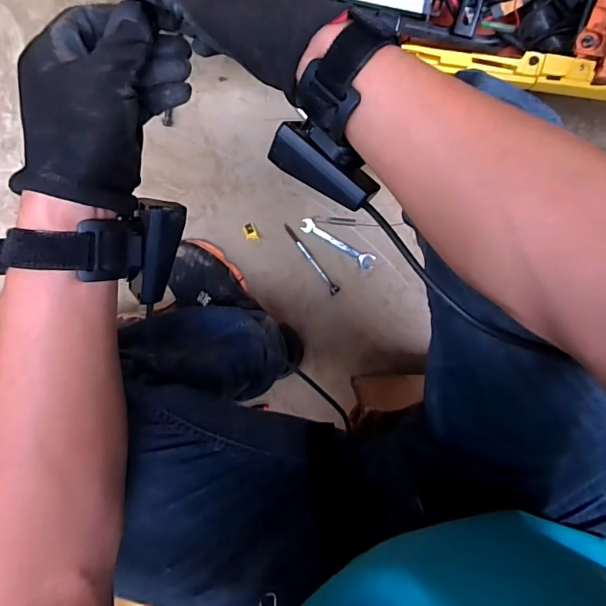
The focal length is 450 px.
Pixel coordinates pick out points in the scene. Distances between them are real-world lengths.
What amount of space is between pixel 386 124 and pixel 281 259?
540 mm

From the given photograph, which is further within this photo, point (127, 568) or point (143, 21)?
point (127, 568)

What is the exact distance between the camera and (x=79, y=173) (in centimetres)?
24.2

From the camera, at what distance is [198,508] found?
367 mm

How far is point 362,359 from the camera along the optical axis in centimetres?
77.1

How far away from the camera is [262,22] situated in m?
0.211

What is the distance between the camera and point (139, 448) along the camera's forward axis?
1.119 ft

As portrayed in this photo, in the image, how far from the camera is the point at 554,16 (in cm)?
43.8

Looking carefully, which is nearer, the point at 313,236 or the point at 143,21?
the point at 143,21

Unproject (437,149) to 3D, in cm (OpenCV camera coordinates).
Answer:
(6.2, -7.1, 19.4)

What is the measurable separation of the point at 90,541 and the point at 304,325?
1.712 feet

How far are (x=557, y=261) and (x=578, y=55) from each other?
0.388 meters

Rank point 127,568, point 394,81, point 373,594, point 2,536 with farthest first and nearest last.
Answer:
point 127,568 → point 373,594 → point 2,536 → point 394,81

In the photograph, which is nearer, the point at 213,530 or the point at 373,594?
the point at 373,594

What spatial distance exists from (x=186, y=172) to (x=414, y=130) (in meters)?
0.583

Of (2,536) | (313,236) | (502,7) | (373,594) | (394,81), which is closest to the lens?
(394,81)

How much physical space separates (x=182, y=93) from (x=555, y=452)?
0.351 metres

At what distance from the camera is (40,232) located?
0.807 feet

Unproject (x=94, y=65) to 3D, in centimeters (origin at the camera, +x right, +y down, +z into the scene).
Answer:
(-11.7, -13.5, 24.2)

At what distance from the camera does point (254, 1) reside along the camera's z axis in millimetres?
210

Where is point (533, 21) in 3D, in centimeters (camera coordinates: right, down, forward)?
(25.4, -30.9, 43.9)

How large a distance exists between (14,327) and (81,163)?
0.303 feet

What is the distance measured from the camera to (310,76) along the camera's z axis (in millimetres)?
217
